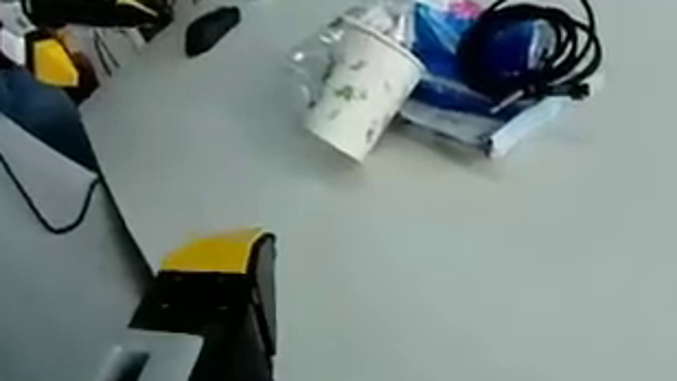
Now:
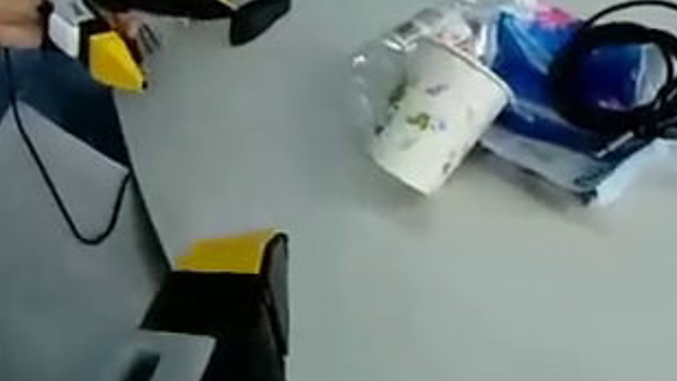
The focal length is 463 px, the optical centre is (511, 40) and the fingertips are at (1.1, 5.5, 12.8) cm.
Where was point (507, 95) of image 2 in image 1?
[420, 70]
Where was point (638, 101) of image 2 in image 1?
[529, 67]
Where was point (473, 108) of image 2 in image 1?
[390, 81]
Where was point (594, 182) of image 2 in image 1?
[491, 134]
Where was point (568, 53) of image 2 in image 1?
[473, 34]
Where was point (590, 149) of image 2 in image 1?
[488, 109]
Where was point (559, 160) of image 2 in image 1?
[466, 123]
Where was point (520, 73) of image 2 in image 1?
[435, 55]
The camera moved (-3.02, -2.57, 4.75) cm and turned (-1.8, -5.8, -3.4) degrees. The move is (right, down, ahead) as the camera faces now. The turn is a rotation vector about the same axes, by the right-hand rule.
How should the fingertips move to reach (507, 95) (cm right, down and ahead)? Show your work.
Match in image 1: (420, 70)
Lens distortion: small
Without the rotation = (420, 70) rotated by (1.8, 5.8, 3.4) degrees = (467, 51)
Parallax in y = 51 − 95 = -44 px
Pixels from centre = 51 − 40 = 11 px
Depth = (focal length × move down − pixels from centre × move ahead) / parallax = (463 × (-2.57) − 11 × 4.75) / (-44) = (-1189.91 − 52.25) / (-44) = -1242.16 / (-44) = 28.2 cm
Right of the camera = (x − centre x) × depth / focal length = (507 − 511) × 28.2 / 463 = -0.2 cm
Down from the camera = (y − centre y) × depth / focal length = (95 − 40) × 28.2 / 463 = 3.3 cm
Offset = (right, down, depth) − fingertips = (-0.2, 3.3, 28.2) − (1.1, 5.5, 12.8) = (-1.3, -2.2, 15.4) cm
Is that point where the fingertips would close? no
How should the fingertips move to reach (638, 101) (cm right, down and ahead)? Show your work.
Match in image 1: (529, 67)
Lens distortion: small
Without the rotation = (529, 67) rotated by (1.8, 5.8, 3.4) degrees = (575, 55)
Parallax in x = 575 − 638 = -63 px
Pixels from centre = 575 − 511 = 64 px
Depth = (focal length × move right − pixels from centre × move ahead) / parallax = (463 × (-3.02) − 64 × 4.75) / (-63) = (-1398.26 − 304) / (-63) = -1702.26 / (-63) = 27.0 cm
Right of the camera ≈ 7.7 cm
Down from the camera ≈ 3.7 cm
Offset = (right, down, depth) − fingertips = (7.7, 3.7, 27.0) − (1.1, 5.5, 12.8) = (6.6, -1.8, 14.2) cm
Is that point where the fingertips would close? no
